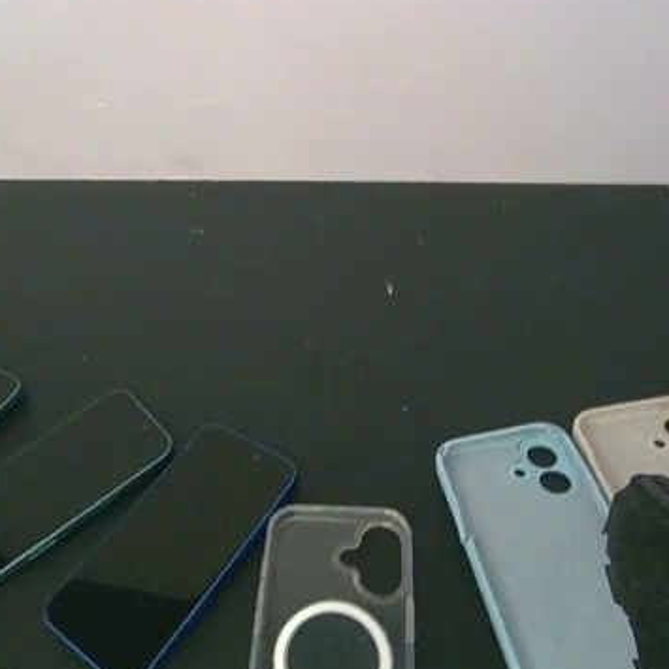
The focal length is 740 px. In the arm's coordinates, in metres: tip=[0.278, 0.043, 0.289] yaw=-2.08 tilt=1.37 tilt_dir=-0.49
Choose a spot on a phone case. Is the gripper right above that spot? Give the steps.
Phone case: pixel (351, 664)
Spot straight below the gripper: below the picture
Offset right in the picture ≈ 0.009 m
Offset up in the picture ≈ 0.102 m
Picture right, in the arm's axes = (cos(yaw), sin(yaw)) = (cos(-2.08), sin(-2.08)) = (-0.487, -0.873)
Picture up, in the arm's axes = (-sin(yaw), cos(yaw)) = (0.873, -0.487)
Move = offset right × picture right + offset up × picture up = 0.009 × (-0.487, -0.873) + 0.102 × (0.873, -0.487) = (0.085, -0.058) m
New position = tip + move = (0.278, 0.043) + (0.085, -0.058) = (0.363, -0.015) m
Distance to move = √(0.085² + (-0.058)²) = 0.103 m
Lined up (within 0.02 m)? 0.103 ≥ 0.02, so no
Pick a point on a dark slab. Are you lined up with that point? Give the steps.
Dark slab: pixel (358, 325)
Spot straight below the gripper: below the picture
Offset right in the picture ≈ 0.038 m
Offset up in the picture ≈ 0.328 m
Picture right, in the arm's axes = (cos(yaw), sin(yaw)) = (cos(-2.08), sin(-2.08)) = (-0.487, -0.873)
Picture up, in the arm's axes = (-sin(yaw), cos(yaw)) = (0.873, -0.487)
Move = offset right × picture right + offset up × picture up = 0.038 × (-0.487, -0.873) + 0.328 × (0.873, -0.487) = (0.268, -0.193) m
New position = tip + move = (0.278, 0.043) + (0.268, -0.193) = (0.546, -0.150) m
Distance to move = √(0.268² + (-0.193)²) = 0.330 m
Lined up (within 0.02 m)? 0.330 ≥ 0.02, so no
